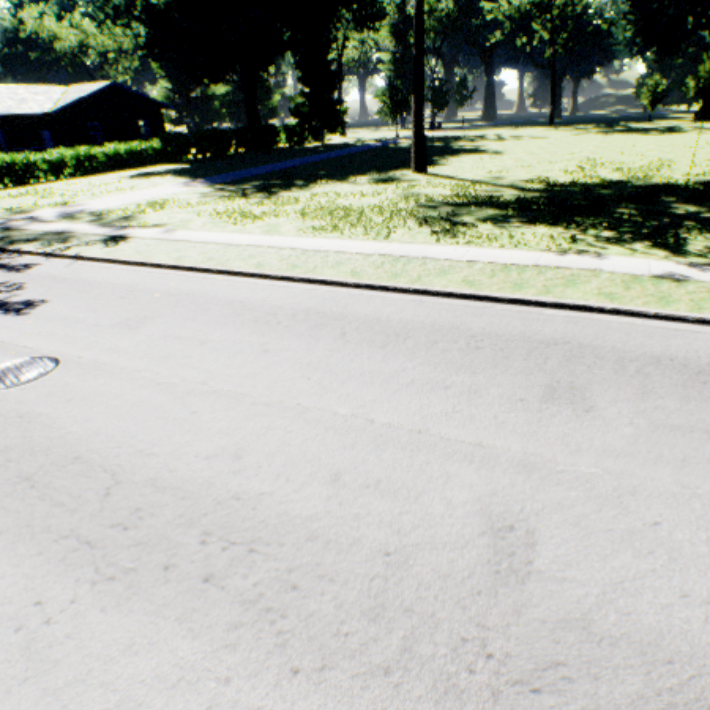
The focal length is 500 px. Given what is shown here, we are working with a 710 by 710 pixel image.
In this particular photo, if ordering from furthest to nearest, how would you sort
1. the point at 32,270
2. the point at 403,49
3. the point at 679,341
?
the point at 403,49 → the point at 32,270 → the point at 679,341

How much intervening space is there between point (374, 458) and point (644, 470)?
279 cm

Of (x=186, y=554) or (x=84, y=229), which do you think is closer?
(x=186, y=554)

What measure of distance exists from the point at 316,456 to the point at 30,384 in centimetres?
502

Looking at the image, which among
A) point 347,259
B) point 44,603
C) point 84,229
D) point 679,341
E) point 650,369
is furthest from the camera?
point 84,229

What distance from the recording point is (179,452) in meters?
6.14

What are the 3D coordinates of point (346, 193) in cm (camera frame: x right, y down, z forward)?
(-30, -730, 2220)

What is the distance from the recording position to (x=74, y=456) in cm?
628

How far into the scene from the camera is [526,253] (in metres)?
11.7

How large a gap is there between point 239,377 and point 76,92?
157 ft

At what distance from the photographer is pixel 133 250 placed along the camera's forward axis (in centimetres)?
1509

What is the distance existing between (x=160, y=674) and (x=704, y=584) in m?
4.08

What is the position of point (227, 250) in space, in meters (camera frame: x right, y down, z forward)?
(-3.46, -2.98, 14.23)

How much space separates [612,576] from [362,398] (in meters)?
3.60

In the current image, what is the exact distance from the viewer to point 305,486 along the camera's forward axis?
211 inches

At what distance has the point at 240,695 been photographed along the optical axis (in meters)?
3.63

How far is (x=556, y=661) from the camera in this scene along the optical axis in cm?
351

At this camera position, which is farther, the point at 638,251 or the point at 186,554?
the point at 638,251

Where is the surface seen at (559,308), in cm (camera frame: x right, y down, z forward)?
(376, -87, 887)

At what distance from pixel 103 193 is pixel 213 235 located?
1595 cm

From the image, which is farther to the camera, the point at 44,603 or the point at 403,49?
the point at 403,49

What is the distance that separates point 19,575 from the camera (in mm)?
4804

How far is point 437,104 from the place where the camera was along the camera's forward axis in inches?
2657
